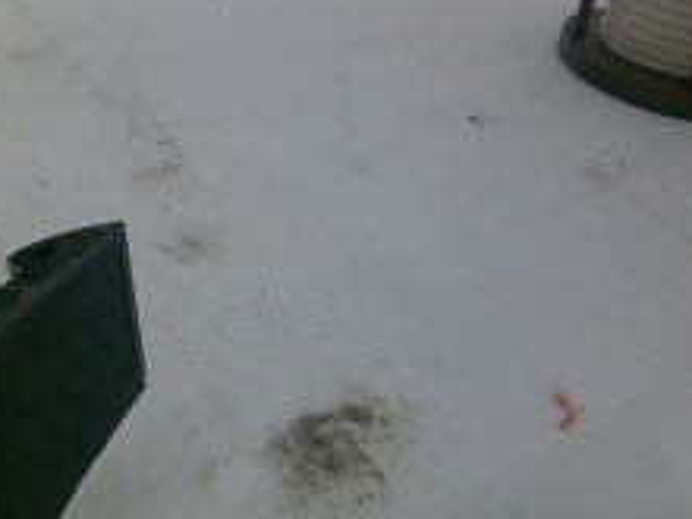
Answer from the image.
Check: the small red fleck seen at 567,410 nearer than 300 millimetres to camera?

yes

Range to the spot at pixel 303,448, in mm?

146 millimetres

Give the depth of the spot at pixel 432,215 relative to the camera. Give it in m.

0.213 metres

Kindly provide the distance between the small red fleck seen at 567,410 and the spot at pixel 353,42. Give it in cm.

20.9 centimetres

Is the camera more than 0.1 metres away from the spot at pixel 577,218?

yes

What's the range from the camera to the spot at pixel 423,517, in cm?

13.6 centimetres

